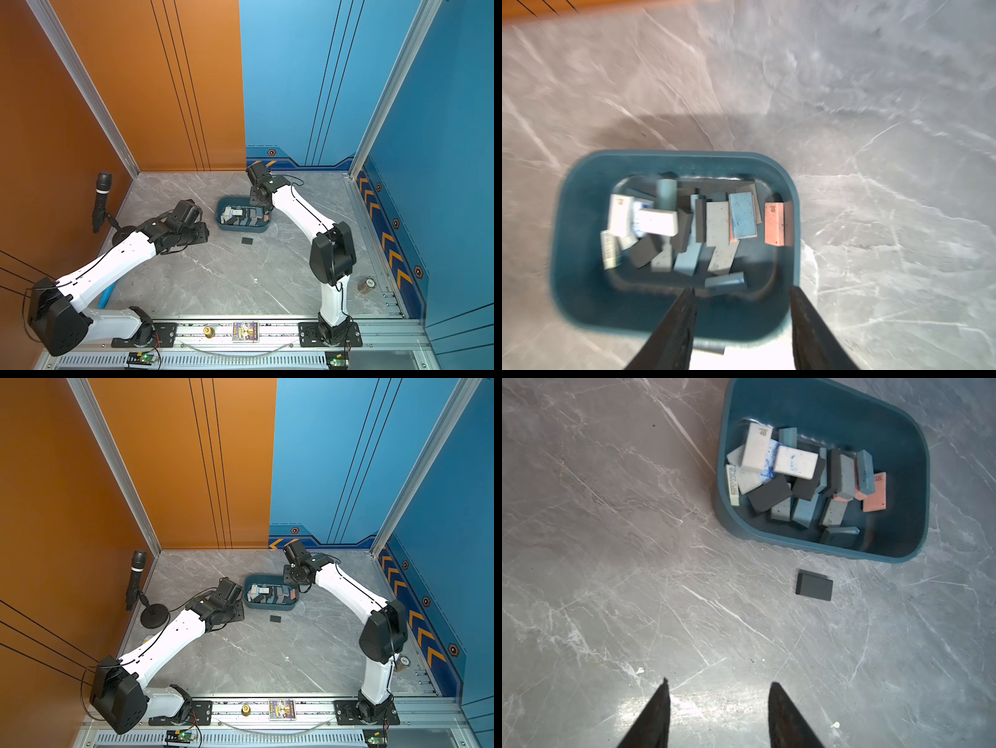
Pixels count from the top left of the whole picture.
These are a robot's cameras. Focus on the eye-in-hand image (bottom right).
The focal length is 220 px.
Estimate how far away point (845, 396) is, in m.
0.233
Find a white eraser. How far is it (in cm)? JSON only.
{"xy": [756, 448], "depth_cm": 23.3}
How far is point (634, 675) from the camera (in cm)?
22.3
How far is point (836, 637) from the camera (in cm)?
28.4
